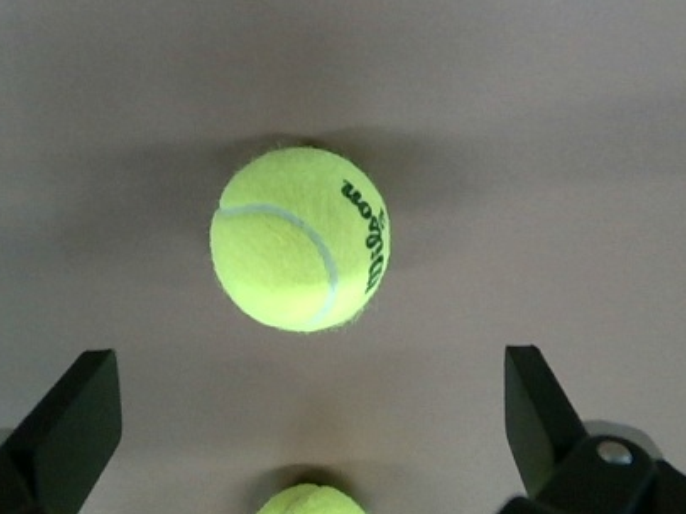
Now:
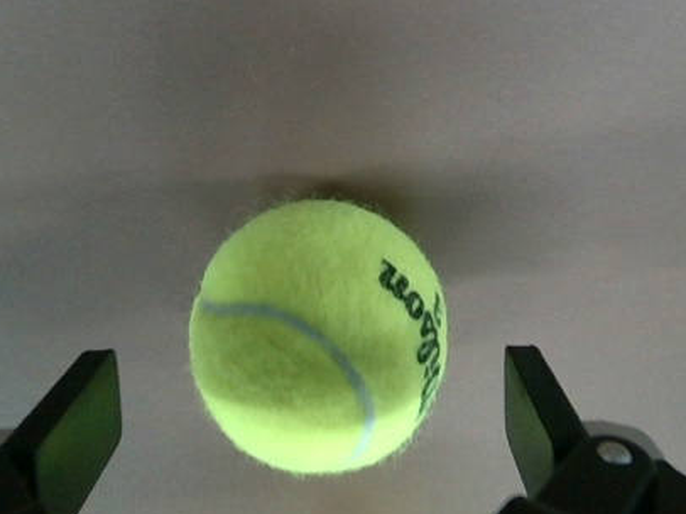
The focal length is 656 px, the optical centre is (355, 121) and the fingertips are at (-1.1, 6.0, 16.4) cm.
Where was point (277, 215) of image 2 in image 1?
[272, 154]
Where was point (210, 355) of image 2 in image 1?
[226, 242]
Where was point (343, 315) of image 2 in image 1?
[317, 210]
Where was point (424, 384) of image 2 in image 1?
[371, 264]
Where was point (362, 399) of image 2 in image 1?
[329, 265]
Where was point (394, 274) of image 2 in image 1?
[351, 189]
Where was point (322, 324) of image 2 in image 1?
[302, 215]
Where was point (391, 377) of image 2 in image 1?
[347, 252]
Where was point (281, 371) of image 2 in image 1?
[275, 245]
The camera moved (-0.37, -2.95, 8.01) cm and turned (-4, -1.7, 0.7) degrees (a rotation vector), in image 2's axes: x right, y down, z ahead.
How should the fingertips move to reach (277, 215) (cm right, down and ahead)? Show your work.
Same point in image 1: (272, 154)
Lens distortion: small
Corrected for the turn = (272, 154) rotated by (4, 1.7, -0.7) degrees = (292, 109)
Shift in y = 109 - 215 = -106 px
Pixels from centre = 109 - 121 = -12 px
Depth = (focal length * move down - pixels from centre * move ahead) / shift = (656 * (-2.95) - (-12) * 8.01) / (-106) = (-1935.2 - (-96.12)) / (-106) = -1839.08 / (-106) = 17.3 cm
Right of the camera = (x - centre x) * depth / focal length = (277 - 355) * 17.3 / 656 = -2.1 cm
Down from the camera = (y - centre y) * depth / focal length = (215 - 121) * 17.3 / 656 = 2.5 cm
From the fingertips = (right, down, depth) - fingertips = (-2.1, 2.5, 17.3) - (-1.1, 6.0, 16.4) = (-1.0, -3.5, 0.9) cm
Between the fingers? no
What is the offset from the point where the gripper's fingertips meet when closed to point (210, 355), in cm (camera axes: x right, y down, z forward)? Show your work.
Same point in image 1: (226, 242)
Lens distortion: small
Corrected for the turn = (226, 242) rotated by (4, 1.7, -0.7) degrees = (249, 196)
Shift in y = 196 - 355 = -159 px
Pixels from centre = 196 - 121 = 75 px
Depth = (focal length * move down - pixels from centre * move ahead) / shift = (656 * (-2.95) - 75 * 8.01) / (-159) = (-1935.2 - 600.75) / (-159) = -2535.95 / (-159) = 15.9 cm
Right of the camera = (x - centre x) * depth / focal length = (210 - 355) * 15.9 / 656 = -3.5 cm
Down from the camera = (y - centre y) * depth / focal length = (355 - 121) * 15.9 / 656 = 5.7 cm
From the fingertips = (right, down, depth) - fingertips = (-3.5, 5.7, 15.9) - (-1.1, 6.0, 16.4) = (-2.4, -0.3, -0.5) cm
Between the fingers? maybe
